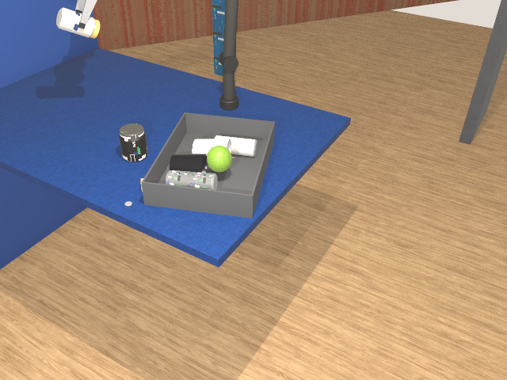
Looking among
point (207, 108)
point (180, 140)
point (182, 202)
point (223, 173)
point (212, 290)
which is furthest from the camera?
point (212, 290)

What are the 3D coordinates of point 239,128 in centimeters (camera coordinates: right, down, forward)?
(-4.5, -20.0, 164.1)

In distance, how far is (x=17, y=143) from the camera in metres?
1.619

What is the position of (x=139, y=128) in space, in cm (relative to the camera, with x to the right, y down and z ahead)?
(-34.2, -18.5, 151.7)

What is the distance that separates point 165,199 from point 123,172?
0.747 ft

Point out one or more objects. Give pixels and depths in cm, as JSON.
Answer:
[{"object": "can", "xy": [242, 146], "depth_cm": 154.4}]

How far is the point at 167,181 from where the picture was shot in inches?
53.50

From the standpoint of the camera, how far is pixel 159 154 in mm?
1442

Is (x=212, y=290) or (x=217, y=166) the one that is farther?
(x=212, y=290)

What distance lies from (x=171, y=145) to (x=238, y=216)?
354mm

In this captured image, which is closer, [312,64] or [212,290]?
[212,290]

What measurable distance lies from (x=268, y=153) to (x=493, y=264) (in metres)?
1.366

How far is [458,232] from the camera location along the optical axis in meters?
2.471

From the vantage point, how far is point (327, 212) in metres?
2.577

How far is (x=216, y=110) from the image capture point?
5.981ft

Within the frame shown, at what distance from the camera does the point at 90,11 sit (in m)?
1.459

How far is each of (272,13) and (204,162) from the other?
3.647 meters

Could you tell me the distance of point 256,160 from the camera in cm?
155.8
